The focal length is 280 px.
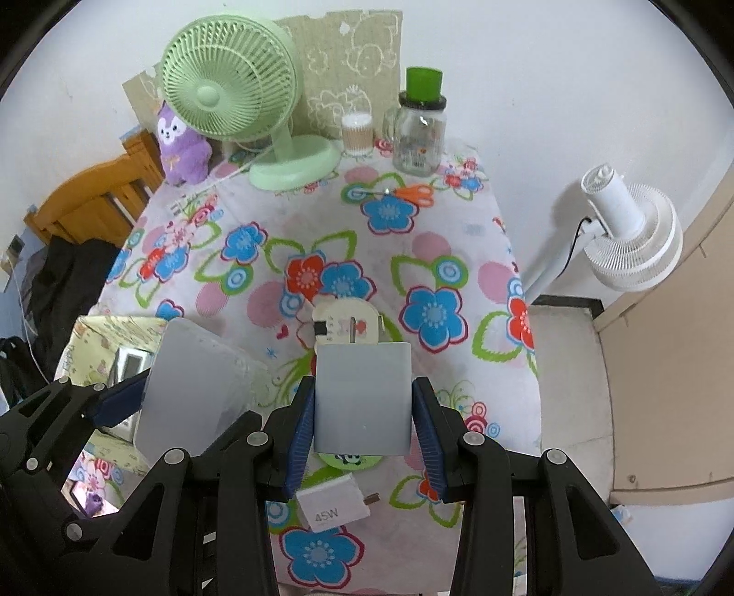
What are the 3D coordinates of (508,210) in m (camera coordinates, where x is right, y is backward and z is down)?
(0.380, -0.644, -0.275)

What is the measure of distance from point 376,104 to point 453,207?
0.264 metres

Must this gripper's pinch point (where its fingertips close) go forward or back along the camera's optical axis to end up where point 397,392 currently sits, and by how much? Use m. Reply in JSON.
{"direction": "back", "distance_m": 0.026}

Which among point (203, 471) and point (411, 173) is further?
point (411, 173)

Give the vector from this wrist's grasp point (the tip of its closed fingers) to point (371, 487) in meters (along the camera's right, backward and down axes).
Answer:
(0.006, -0.108, 0.132)

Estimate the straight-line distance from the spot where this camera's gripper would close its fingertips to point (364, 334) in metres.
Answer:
0.172

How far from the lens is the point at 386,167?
0.445m

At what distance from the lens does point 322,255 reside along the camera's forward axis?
0.360 metres

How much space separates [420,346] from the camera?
301mm

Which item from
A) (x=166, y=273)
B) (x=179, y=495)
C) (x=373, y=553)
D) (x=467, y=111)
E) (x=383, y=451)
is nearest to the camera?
(x=179, y=495)

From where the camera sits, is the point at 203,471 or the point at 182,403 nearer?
the point at 203,471

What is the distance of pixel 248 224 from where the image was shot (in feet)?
1.299

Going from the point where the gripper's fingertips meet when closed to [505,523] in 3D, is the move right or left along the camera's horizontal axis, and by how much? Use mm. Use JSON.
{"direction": "right", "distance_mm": 30}

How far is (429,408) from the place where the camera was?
0.303ft

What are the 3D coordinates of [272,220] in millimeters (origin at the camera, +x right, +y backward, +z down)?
(-140, -398, -142)

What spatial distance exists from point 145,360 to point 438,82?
0.536 metres

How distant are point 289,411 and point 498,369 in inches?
10.27

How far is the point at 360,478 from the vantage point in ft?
0.793

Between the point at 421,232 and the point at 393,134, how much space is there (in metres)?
0.178

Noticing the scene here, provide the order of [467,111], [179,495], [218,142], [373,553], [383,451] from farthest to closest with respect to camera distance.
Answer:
1. [218,142]
2. [467,111]
3. [373,553]
4. [383,451]
5. [179,495]

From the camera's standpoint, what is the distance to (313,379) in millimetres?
113

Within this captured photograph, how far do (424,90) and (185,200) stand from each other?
1.538ft

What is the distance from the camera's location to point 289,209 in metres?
0.406

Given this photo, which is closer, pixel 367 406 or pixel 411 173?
pixel 367 406

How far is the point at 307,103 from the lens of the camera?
16.86 inches

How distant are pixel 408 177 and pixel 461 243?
160 millimetres

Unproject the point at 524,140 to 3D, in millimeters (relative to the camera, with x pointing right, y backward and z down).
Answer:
(345, -453, -375)
